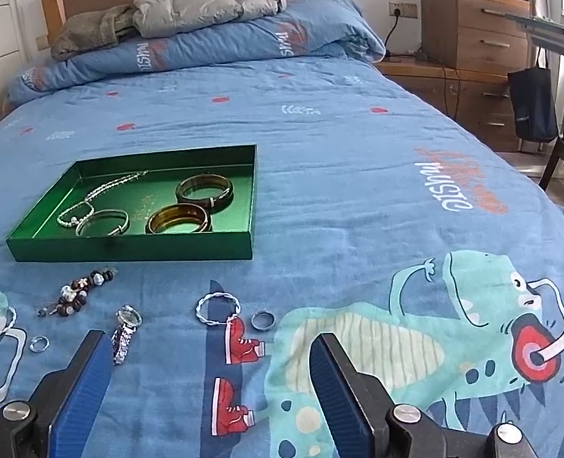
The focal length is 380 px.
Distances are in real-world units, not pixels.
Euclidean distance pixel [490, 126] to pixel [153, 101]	165.4cm.
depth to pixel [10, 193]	53.6cm.
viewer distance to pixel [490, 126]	171.0cm.
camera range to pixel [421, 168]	54.8cm.
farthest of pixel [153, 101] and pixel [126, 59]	Pixel [126, 59].
